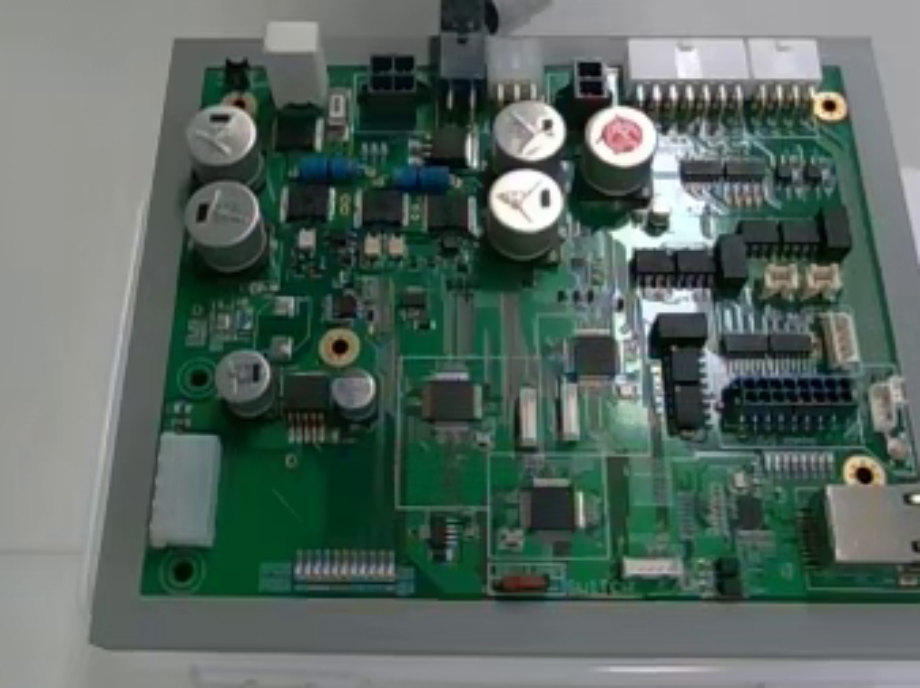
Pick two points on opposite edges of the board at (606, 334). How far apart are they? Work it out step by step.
Real size ≈ 17.1 cm
Edges: (172, 325), (893, 340)
Size in the image = √((893 - 172)² + (340 - 325)²) = 721 px
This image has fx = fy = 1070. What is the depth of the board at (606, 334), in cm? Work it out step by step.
Distance from the camera = focal length · real size / size in the image = 1070 · 17.1 / 721 = 25.4 cm
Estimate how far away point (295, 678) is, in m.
0.28
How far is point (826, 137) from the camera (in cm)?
27.7
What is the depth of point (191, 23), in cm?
49.5
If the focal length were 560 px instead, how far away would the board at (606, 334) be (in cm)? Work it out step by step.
Distance from the camera = focal length · real size / size in the image = 560 · 17.1 / 721 = 13.3 cm
